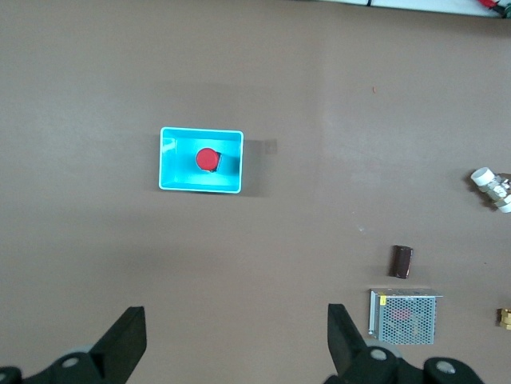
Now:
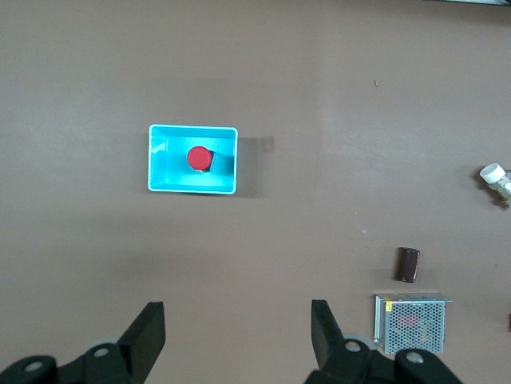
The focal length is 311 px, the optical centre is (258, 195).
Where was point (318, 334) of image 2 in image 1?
on the gripper
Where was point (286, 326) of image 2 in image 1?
[286, 317]
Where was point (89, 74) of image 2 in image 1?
[103, 78]
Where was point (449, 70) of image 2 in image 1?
[444, 79]
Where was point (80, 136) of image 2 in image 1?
[94, 136]
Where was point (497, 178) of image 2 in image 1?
[487, 181]
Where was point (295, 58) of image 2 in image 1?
[298, 66]
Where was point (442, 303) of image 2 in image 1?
[433, 298]
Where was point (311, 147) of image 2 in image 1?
[312, 150]
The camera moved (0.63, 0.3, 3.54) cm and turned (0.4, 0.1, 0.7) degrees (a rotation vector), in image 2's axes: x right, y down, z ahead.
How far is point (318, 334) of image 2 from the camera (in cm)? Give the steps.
In image 1: it moves with the camera, so can't triangulate
Estimated depth ≈ 13.4 cm
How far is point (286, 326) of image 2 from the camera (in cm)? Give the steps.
In image 1: (286, 317)
Lens distortion: small
Without the rotation = (286, 317) rotated by (-0.4, -0.1, -0.7) degrees = (287, 319)
Shift in y = 319 - 326 = -7 px, too small to triangulate
Estimated depth ≈ 59.4 cm
